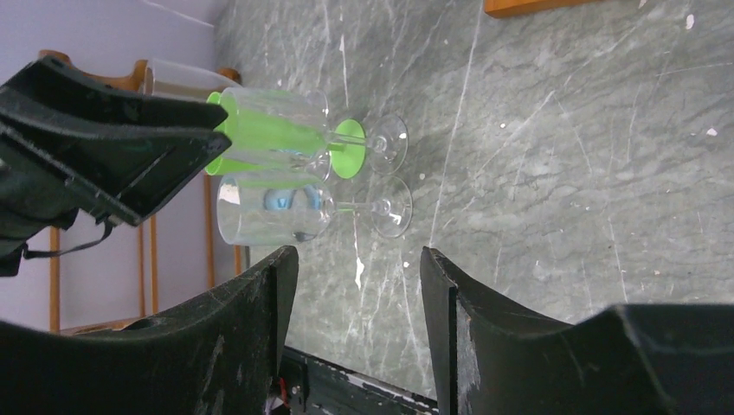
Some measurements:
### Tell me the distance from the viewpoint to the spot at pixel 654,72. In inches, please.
I'd say 9.2 inches.

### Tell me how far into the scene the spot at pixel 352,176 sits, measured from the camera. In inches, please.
18.5 inches.

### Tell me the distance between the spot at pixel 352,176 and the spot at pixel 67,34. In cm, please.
Looks like 70.4 centimeters.

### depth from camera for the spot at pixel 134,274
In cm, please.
It's about 74.3 centimeters away.

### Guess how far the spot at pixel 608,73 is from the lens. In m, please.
It's roughly 0.253 meters from the lens.

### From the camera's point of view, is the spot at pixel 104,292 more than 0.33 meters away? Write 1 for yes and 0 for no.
1

